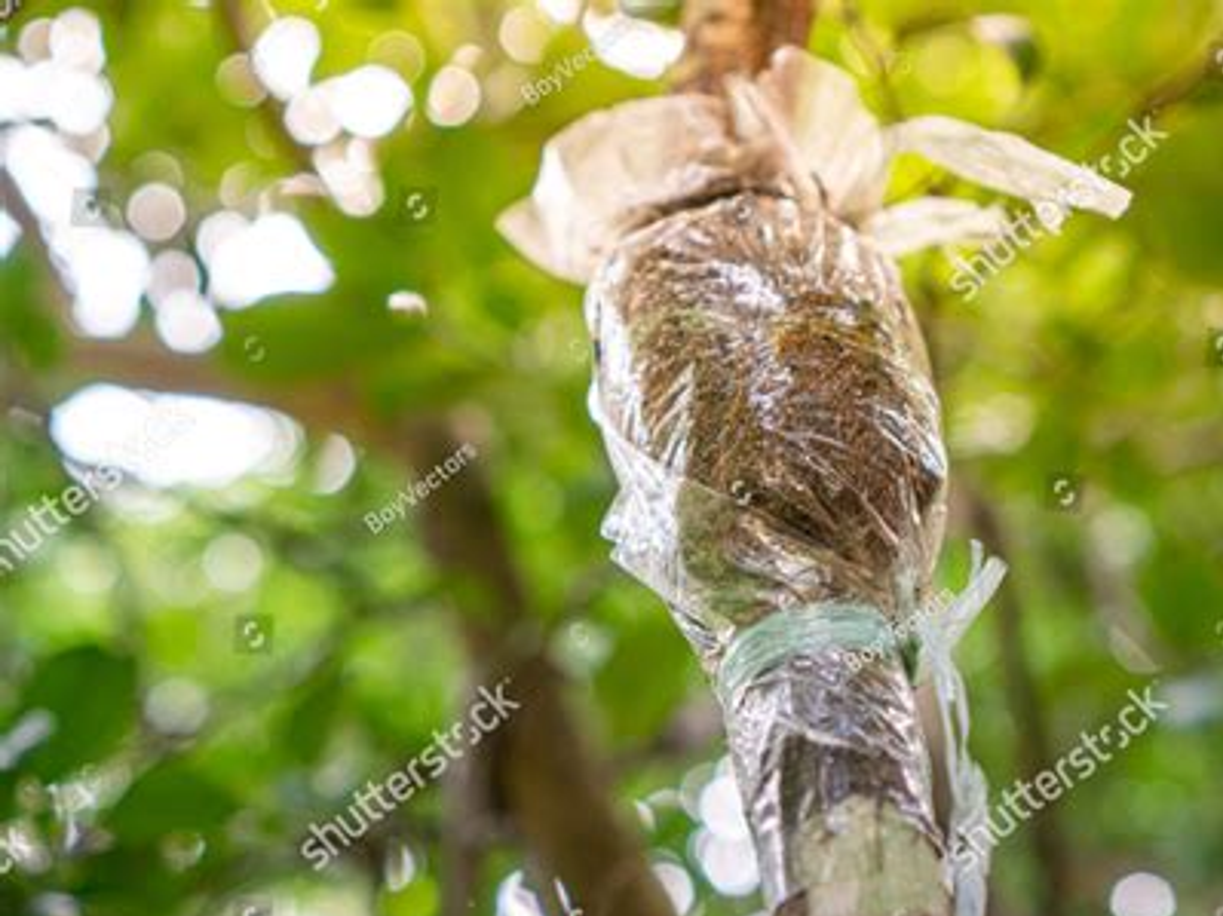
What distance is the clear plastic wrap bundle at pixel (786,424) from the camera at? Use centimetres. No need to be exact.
About 87cm.
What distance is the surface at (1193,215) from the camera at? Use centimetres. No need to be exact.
About 116cm.
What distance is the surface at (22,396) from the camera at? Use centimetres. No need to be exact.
About 138cm.
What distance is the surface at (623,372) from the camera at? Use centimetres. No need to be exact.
About 91cm.
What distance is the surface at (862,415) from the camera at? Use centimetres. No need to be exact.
About 88cm.
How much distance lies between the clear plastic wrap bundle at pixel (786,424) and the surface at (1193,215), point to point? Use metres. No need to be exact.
Somewhere around 0.35m.
